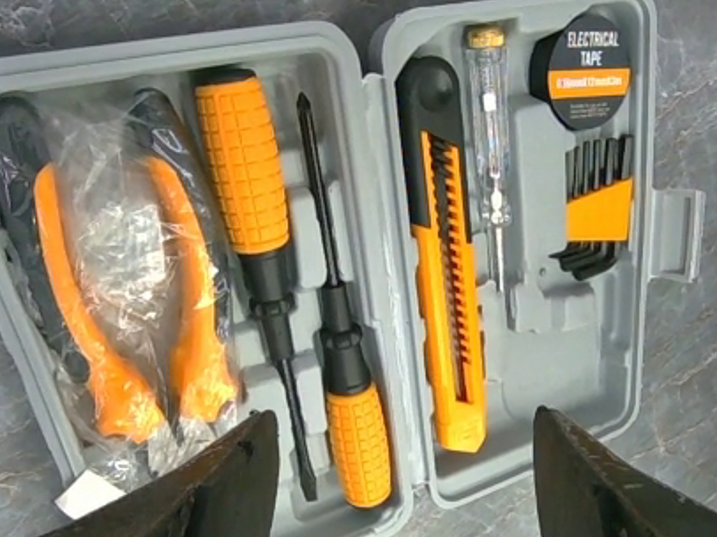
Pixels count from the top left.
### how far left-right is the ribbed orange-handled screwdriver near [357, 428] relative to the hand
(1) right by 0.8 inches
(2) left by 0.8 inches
2

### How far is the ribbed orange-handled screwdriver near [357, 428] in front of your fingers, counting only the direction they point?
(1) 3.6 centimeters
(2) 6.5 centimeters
2

